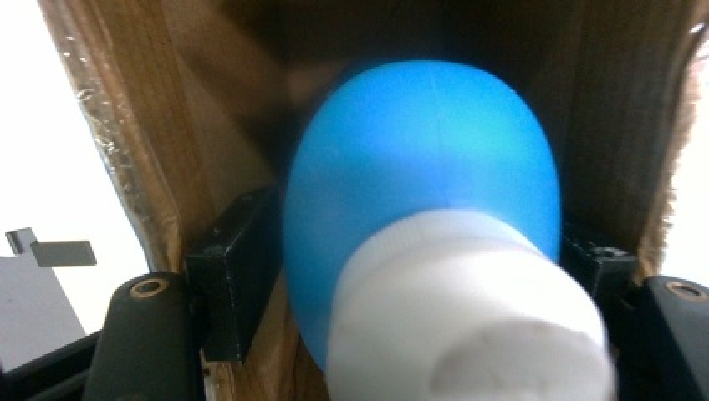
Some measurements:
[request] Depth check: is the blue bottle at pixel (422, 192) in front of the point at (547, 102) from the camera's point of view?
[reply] Yes.
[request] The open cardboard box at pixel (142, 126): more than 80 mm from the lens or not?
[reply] No.
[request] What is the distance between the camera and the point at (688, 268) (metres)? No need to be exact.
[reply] 0.26 m.
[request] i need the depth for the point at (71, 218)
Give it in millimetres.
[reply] 259 mm.
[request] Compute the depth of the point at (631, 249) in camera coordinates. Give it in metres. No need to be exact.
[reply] 0.07 m.
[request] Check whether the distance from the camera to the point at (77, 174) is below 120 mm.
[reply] No.
